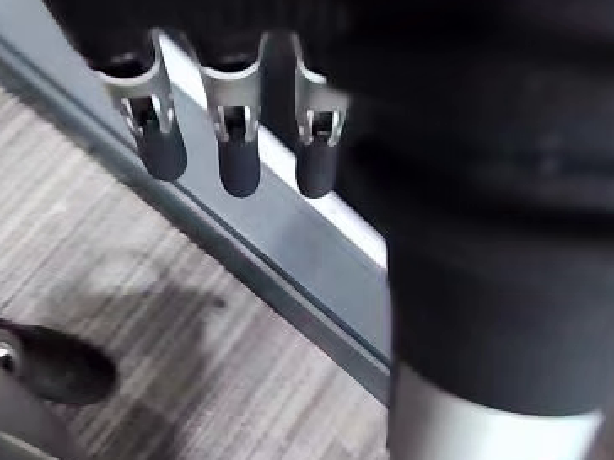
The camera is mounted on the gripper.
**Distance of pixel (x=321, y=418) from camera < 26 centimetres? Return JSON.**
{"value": false}

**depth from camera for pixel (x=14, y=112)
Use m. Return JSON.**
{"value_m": 0.542}

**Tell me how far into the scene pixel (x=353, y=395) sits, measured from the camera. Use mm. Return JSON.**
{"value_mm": 596}

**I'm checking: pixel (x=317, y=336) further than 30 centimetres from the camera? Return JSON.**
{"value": true}

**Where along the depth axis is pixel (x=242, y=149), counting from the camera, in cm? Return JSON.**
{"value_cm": 17.4}

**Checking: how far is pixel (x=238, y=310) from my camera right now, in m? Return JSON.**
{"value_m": 0.573}

